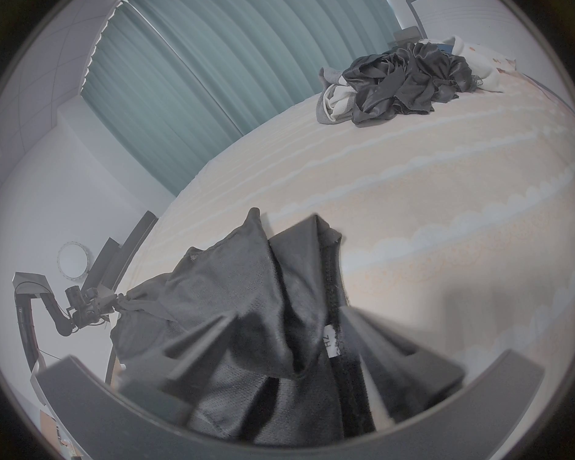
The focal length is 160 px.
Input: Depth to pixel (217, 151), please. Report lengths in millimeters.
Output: 1562 mm.
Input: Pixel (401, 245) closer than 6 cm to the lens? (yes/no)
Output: No.
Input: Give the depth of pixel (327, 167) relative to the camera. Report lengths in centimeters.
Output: 19.0 cm.
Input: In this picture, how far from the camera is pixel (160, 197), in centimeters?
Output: 196.4 cm.
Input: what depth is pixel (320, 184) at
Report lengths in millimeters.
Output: 176 mm.
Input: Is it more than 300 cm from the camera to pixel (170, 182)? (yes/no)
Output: No.
